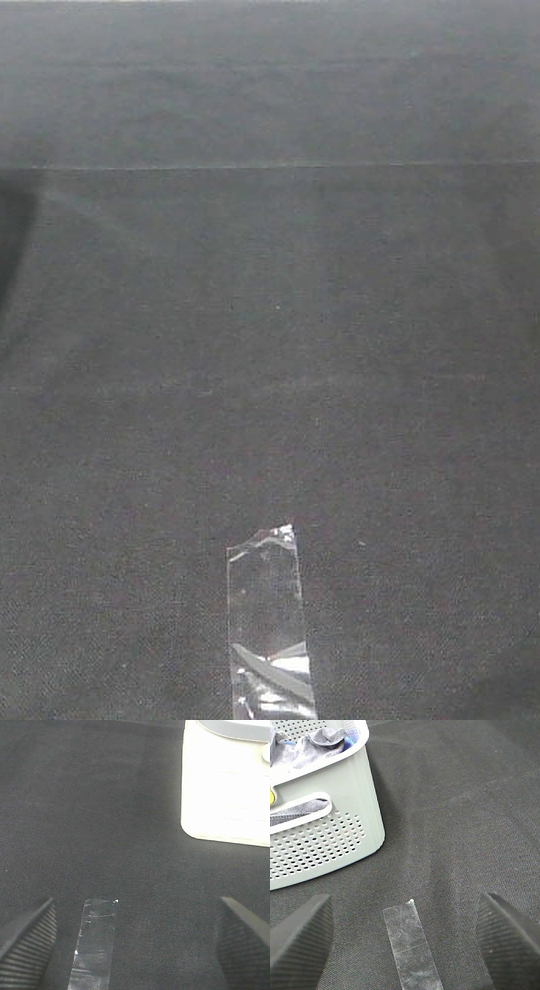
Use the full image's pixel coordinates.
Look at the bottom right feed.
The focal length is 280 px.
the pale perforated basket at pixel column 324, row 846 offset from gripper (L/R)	10.6 cm to the left
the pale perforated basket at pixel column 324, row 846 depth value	39.3 cm
